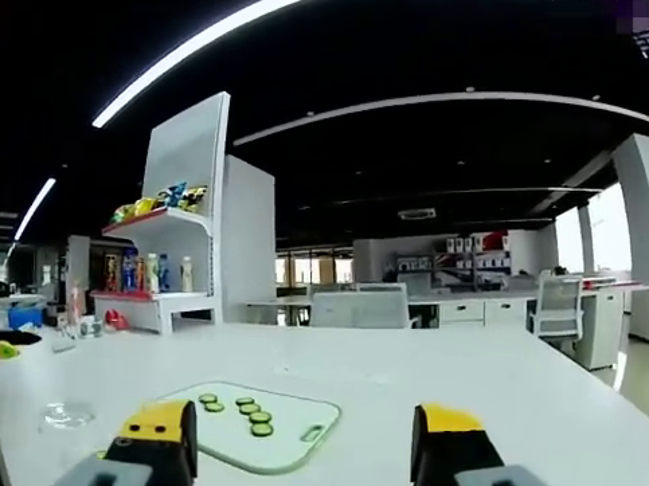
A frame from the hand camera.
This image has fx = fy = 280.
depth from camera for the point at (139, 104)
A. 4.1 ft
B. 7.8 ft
B. 7.8 ft
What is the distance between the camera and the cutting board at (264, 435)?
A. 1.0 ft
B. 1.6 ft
A. 1.0 ft
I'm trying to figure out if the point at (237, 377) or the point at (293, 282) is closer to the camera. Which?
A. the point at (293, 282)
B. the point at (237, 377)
B. the point at (237, 377)
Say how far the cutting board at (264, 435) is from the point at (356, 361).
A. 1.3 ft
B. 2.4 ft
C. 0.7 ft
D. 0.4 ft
A. 1.3 ft
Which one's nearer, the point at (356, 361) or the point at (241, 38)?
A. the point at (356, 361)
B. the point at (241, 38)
A. the point at (356, 361)
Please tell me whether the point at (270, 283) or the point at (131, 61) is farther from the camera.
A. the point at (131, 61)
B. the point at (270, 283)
B. the point at (270, 283)
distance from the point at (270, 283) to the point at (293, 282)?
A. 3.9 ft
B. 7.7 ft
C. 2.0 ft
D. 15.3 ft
B. 7.7 ft
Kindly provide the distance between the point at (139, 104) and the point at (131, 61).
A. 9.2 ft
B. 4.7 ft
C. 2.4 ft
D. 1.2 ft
C. 2.4 ft
